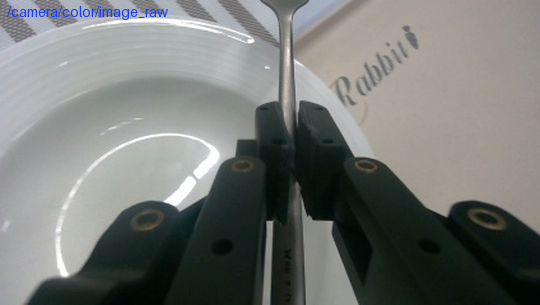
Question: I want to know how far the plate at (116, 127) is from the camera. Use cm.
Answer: 14.2 cm

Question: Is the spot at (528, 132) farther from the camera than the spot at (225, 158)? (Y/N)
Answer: Y

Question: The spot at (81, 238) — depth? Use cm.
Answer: 13.3 cm

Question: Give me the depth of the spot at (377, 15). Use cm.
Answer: 20.4 cm

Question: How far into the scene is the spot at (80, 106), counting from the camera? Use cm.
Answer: 13.1 cm

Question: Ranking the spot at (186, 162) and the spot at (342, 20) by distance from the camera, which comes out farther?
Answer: the spot at (342, 20)

